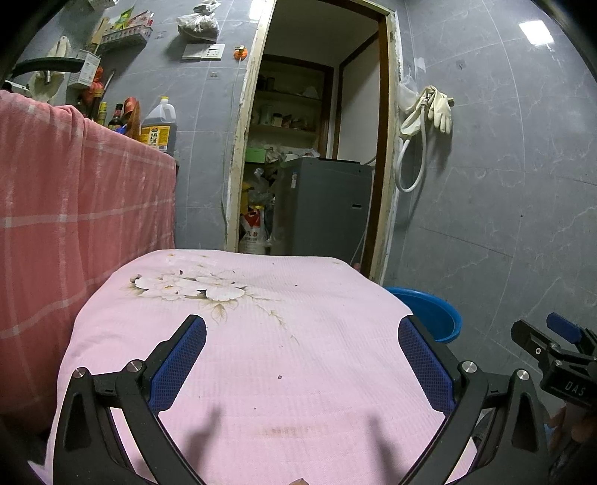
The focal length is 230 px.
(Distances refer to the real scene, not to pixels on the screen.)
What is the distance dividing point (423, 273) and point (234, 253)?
2.801 ft

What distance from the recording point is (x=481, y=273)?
0.642 m

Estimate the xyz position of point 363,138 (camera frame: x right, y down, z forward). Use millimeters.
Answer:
(469, -839, 1505)

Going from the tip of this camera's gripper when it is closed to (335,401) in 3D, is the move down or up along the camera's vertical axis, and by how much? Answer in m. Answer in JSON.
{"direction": "down", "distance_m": 0.075}

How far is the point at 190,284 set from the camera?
29.1cm

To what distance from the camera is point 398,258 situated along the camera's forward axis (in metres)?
1.104

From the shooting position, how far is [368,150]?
4.778ft

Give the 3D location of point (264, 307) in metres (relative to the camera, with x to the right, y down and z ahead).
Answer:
(-0.041, 0.063, 0.252)

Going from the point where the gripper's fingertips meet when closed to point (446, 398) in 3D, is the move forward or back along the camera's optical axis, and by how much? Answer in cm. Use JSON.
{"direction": "back", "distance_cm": 7.6}

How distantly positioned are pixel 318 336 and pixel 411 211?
3.323ft

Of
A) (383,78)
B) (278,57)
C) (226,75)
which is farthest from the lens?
(278,57)

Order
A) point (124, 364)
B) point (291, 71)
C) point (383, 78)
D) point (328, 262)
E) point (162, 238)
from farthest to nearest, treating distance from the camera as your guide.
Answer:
point (291, 71) → point (383, 78) → point (162, 238) → point (328, 262) → point (124, 364)

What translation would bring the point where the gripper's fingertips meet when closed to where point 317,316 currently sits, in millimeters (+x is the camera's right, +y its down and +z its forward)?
(20, 40, 124)

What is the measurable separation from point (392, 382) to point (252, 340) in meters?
0.132

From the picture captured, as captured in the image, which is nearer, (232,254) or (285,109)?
(232,254)

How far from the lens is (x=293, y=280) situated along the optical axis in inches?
14.51

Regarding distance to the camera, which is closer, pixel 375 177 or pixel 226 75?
pixel 226 75

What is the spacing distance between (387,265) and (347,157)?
1078 millimetres

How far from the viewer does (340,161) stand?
4.217 ft

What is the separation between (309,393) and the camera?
0.482 ft

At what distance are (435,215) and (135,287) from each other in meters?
1.058

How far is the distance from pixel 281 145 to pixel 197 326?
2196 millimetres

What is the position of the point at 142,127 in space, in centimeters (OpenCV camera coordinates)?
(-55.7, -43.6, 57.5)

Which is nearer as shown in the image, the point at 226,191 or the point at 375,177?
the point at 226,191

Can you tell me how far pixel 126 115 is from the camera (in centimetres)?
54.4

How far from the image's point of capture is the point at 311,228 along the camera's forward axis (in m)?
1.331

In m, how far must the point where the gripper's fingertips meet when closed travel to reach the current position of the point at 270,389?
0.073
